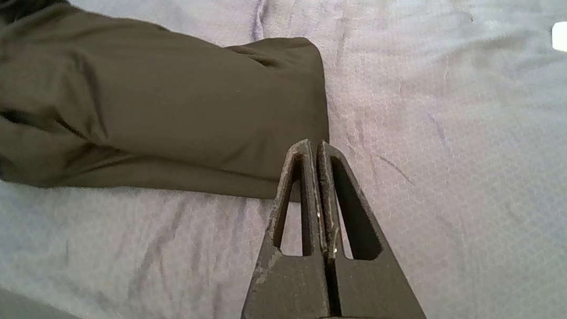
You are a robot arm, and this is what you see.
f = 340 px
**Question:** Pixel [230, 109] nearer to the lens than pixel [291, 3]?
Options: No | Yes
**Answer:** Yes

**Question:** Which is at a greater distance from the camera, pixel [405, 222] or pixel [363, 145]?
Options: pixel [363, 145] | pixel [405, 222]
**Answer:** pixel [363, 145]

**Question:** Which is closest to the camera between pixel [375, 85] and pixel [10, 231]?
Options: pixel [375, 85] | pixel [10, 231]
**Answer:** pixel [10, 231]

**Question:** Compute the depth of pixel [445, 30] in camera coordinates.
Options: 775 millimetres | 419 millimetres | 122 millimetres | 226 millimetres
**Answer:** 419 millimetres

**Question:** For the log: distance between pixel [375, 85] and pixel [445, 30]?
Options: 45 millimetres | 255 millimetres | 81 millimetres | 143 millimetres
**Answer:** 143 millimetres

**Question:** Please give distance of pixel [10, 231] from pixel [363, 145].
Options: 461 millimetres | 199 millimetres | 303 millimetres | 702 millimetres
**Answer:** 303 millimetres

